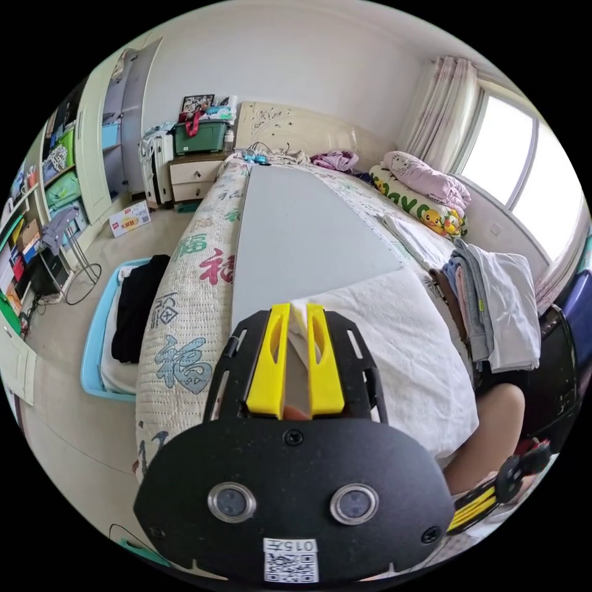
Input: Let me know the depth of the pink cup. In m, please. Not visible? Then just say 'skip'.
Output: skip
Input: camera to the grey board longer than camera to point (187,269)? True or false? Not visible? Then just say 'skip'.
Output: True.
Input: I want to know how far point (311,206) is from the camera. In m, please.
Output: 0.632 metres.
Input: Find the quilted bed. Give the pixel, then the depth in m. Not visible? Then just say 'skip'.
Output: (185,296), 0.280 metres
